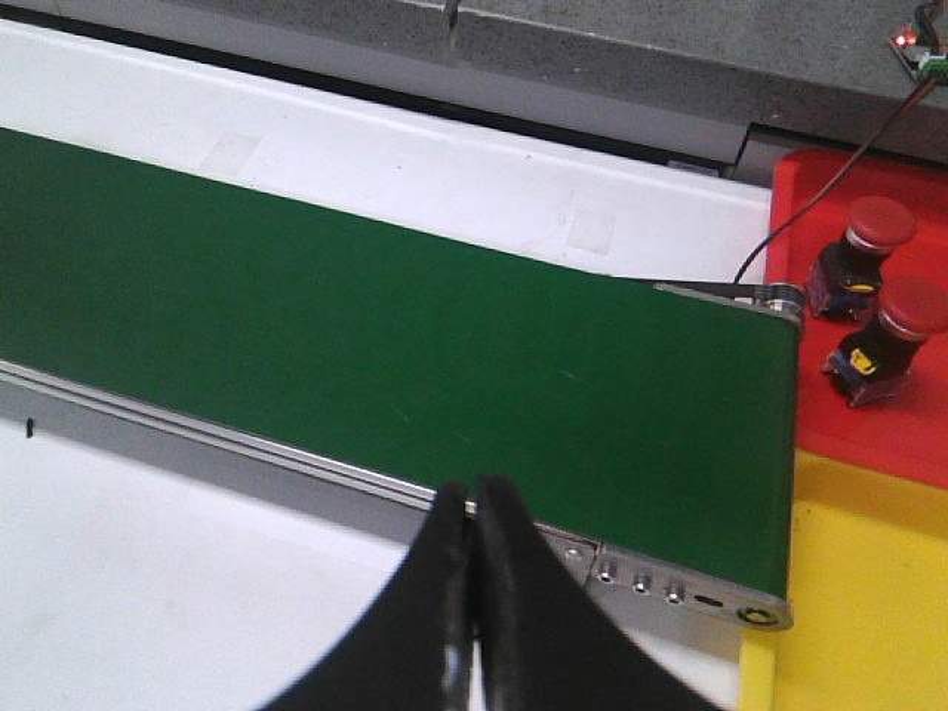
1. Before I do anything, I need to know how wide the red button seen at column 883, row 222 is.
1.4 inches
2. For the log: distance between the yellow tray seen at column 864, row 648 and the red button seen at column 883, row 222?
9.0 inches
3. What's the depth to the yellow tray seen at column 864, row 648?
13.6 inches
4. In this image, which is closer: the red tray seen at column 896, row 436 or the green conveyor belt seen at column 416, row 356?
The green conveyor belt
